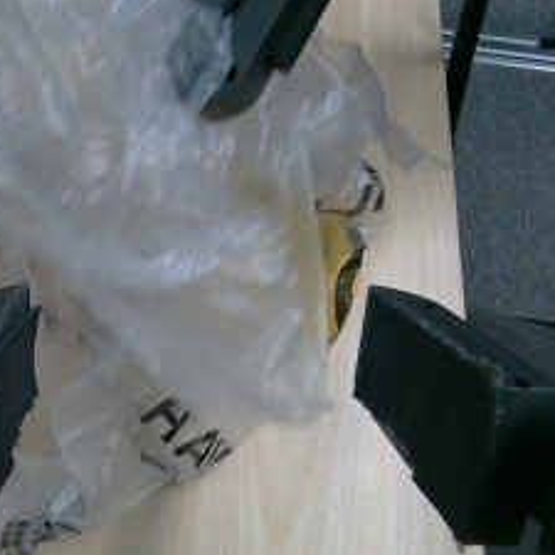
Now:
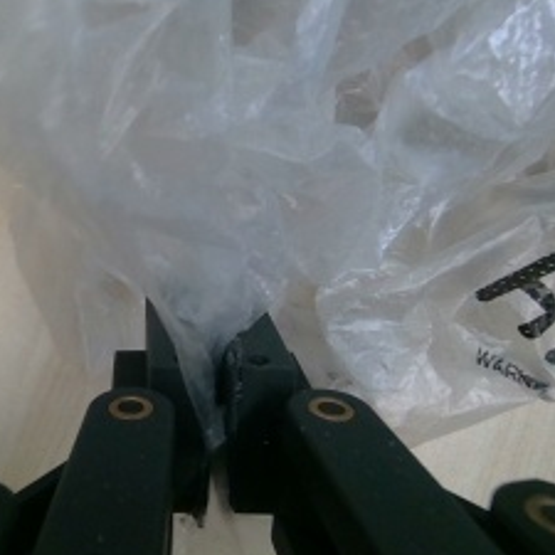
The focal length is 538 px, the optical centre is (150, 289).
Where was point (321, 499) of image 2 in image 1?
on the gripper
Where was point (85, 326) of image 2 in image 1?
out of view
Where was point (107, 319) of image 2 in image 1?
out of view
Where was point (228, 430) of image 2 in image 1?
on the gripper
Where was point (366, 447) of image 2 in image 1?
on the gripper
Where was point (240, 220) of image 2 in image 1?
out of view
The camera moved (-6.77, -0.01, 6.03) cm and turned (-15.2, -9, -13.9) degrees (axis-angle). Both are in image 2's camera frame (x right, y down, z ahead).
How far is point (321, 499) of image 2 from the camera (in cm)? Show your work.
In image 1: it moves with the camera, so can't triangulate
Estimated depth ≈ 6.0 cm
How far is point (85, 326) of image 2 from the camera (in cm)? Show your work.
In image 1: out of view, so can't triangulate
Estimated depth ≈ 14.6 cm
